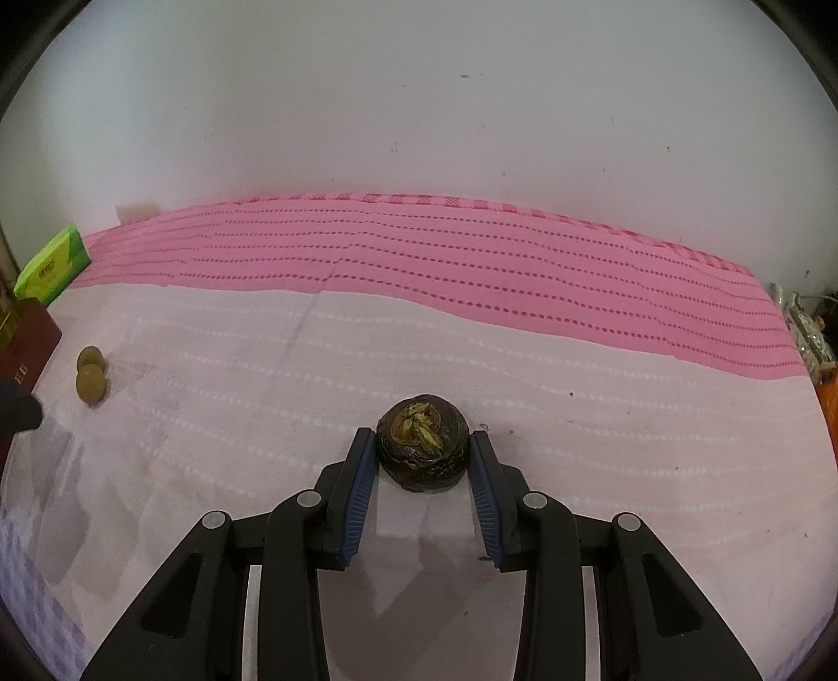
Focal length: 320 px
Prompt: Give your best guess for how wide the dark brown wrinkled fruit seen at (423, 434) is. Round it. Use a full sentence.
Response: The width of the dark brown wrinkled fruit seen at (423, 434) is 3 cm.

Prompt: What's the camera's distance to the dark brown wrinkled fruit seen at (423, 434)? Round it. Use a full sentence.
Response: The distance between the lens and the dark brown wrinkled fruit seen at (423, 434) is 11 cm.

